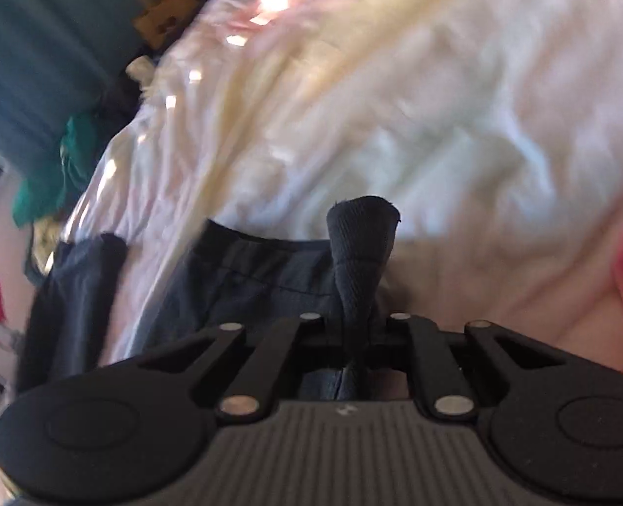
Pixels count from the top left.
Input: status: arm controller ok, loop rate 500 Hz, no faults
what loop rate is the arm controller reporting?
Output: 500 Hz
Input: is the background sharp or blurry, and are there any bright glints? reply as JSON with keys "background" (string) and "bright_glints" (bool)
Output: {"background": "blurry", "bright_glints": true}
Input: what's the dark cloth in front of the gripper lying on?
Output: a pale, shiny, wrinkled sheet
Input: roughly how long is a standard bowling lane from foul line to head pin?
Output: It's about 18.3 metres (60 feet) from the foul line to the head pin.
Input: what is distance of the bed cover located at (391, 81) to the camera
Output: The bed cover located at (391, 81) sits about 22.1 centimetres away.
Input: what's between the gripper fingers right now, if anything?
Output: a fold of dark fabric
